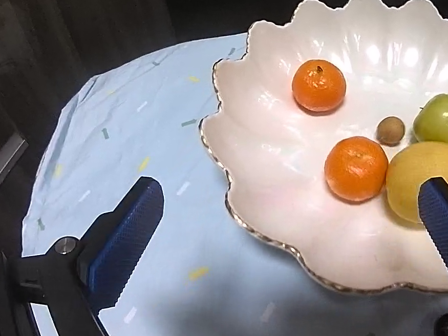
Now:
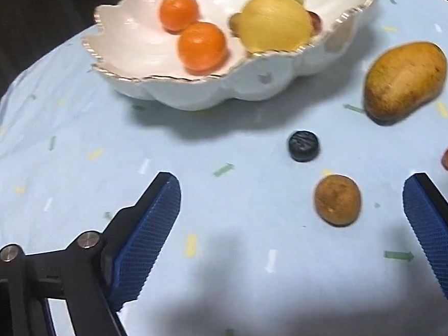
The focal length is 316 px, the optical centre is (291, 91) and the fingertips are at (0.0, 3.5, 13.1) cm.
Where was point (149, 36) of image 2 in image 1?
[277, 112]
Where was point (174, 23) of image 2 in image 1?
[313, 102]
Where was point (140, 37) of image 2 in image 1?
[266, 112]
